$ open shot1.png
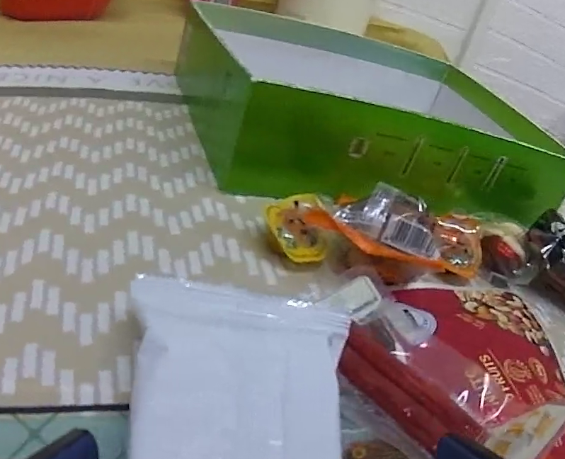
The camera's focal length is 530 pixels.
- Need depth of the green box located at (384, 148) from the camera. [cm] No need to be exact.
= 30
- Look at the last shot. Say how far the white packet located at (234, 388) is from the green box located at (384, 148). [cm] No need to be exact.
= 20
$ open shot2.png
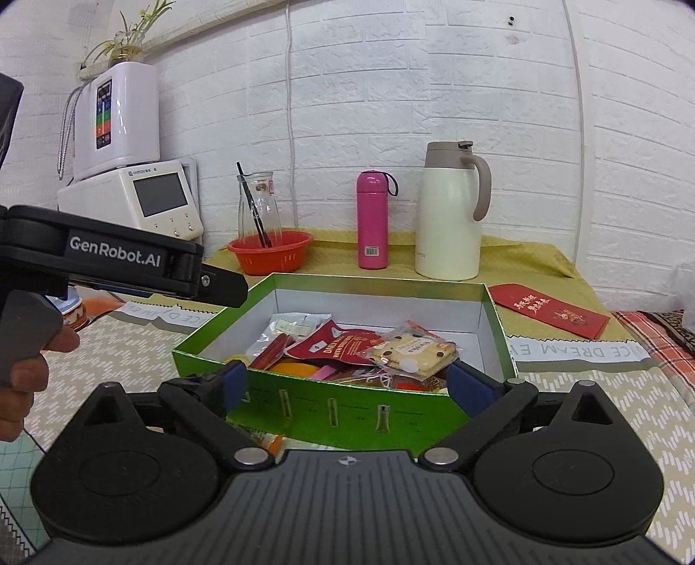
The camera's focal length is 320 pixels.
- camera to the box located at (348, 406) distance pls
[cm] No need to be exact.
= 21
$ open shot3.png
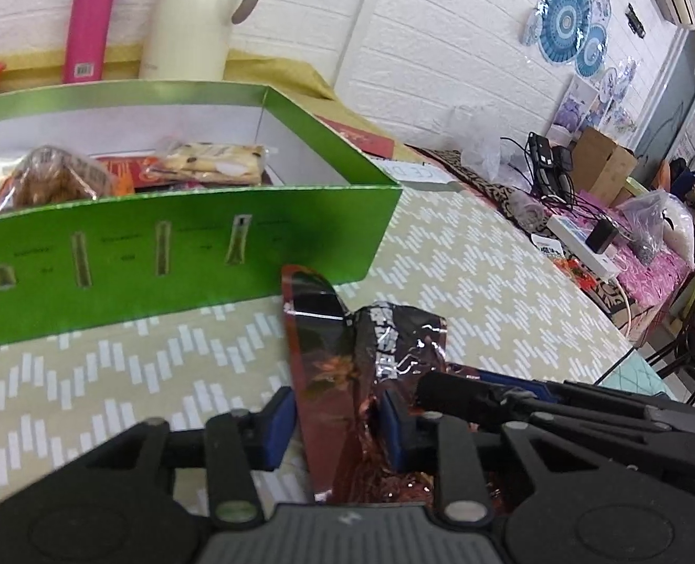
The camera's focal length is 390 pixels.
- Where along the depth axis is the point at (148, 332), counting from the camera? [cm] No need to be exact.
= 17
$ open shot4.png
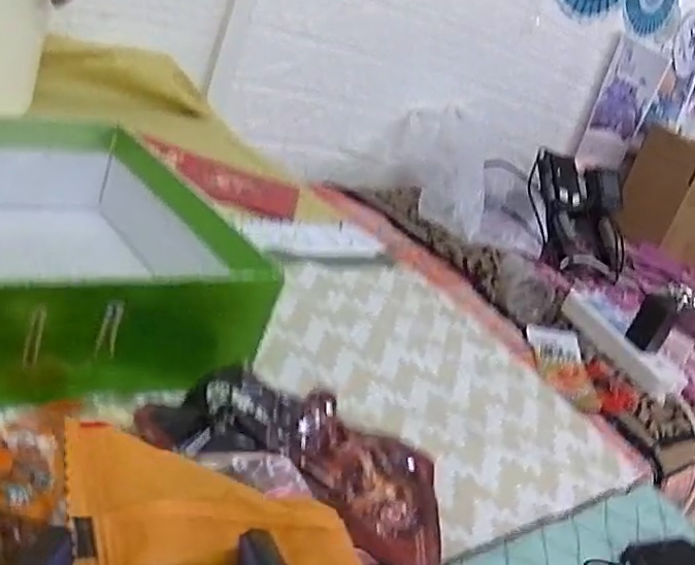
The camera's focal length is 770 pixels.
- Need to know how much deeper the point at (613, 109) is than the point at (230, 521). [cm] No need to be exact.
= 136
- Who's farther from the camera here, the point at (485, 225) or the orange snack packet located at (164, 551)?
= point at (485, 225)
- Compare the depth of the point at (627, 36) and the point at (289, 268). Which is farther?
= point at (627, 36)
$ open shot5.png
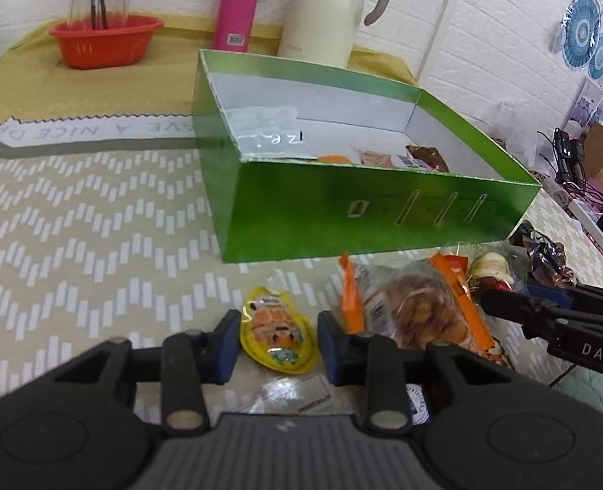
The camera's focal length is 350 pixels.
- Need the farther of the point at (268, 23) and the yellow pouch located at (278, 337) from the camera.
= point at (268, 23)
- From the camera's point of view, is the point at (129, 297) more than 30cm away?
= no
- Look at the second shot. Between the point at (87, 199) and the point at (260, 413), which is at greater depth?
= point at (87, 199)
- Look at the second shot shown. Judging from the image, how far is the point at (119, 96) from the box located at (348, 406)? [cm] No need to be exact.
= 84
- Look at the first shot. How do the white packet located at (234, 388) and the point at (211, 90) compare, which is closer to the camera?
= white packet located at (234, 388)
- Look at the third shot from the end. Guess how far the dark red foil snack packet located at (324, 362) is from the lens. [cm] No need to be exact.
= 17
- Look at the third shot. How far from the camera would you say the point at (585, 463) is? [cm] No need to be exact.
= 7
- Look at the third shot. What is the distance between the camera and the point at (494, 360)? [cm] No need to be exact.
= 23
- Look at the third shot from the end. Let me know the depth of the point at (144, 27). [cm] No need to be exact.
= 46
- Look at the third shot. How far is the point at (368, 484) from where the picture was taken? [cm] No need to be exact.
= 13
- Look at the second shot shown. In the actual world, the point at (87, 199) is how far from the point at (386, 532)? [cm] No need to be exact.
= 94
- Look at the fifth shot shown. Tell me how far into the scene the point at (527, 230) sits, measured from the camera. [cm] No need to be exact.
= 28
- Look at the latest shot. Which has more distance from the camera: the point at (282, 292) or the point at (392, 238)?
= point at (392, 238)
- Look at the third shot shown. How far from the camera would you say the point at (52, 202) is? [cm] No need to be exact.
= 13
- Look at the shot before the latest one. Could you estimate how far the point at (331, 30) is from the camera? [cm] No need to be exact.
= 100
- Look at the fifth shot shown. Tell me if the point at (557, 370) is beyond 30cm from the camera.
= no
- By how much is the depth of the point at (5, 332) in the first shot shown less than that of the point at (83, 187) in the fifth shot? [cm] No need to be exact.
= 4
